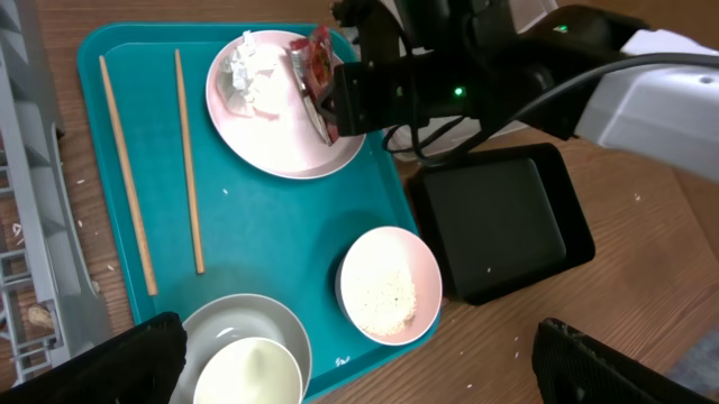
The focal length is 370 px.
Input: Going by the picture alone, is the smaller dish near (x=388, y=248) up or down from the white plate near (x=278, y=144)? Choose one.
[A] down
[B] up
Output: A
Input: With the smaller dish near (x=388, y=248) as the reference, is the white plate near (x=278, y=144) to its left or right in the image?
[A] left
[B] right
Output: A
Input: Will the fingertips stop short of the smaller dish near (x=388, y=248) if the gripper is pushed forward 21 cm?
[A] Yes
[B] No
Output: A
